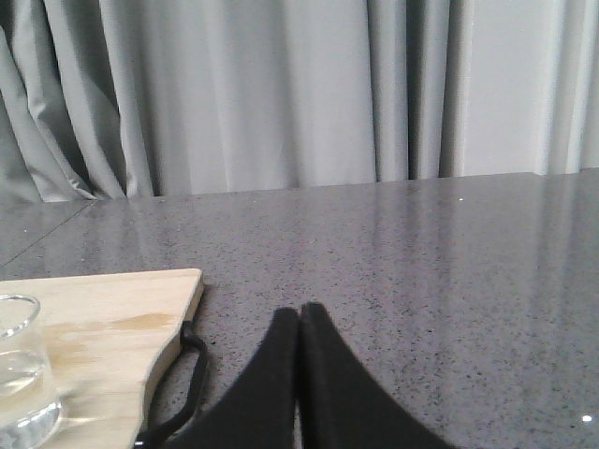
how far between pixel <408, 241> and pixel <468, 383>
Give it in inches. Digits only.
8.7
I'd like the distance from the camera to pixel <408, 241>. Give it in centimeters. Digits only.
47.4
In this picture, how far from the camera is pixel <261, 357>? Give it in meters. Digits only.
0.087
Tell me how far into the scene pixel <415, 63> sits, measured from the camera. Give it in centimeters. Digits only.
68.2
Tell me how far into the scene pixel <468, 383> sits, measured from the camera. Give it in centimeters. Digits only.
26.5
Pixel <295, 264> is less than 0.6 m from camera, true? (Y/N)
Y
